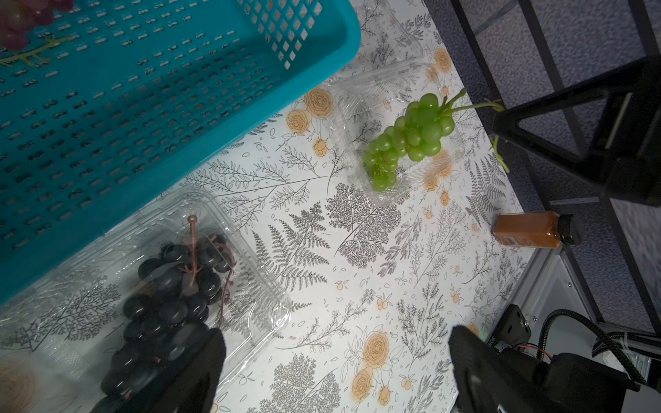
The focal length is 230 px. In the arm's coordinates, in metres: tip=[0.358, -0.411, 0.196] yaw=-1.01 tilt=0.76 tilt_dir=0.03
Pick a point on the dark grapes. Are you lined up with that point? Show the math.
Dark grapes: at (171, 286)
Going straight down, the gripper lands at: (264, 281)
Offset right in the image: about -0.077 m
Offset up in the image: about 0.006 m (measured in the arm's xy plane; from this camera angle, the point appears below the landing spot)
Image right, in the arm's axes = (cos(yaw), sin(yaw)) = (cos(-1.01), sin(-1.01)) = (0.532, -0.847)
Image up, in the arm's axes = (-sin(yaw), cos(yaw)) = (0.847, 0.532)
Move = offset right * image right + offset up * image up = -0.077 * (0.532, -0.847) + 0.006 * (0.847, 0.532) = (-0.036, 0.068) m
New position = tip + move = (0.358, -0.411) + (-0.036, 0.068) = (0.322, -0.343) m
Length of the move = sqrt((-0.036)^2 + 0.068^2) = 0.077 m
Lined up (within 0.02 m)? 0.077 >= 0.02, so no
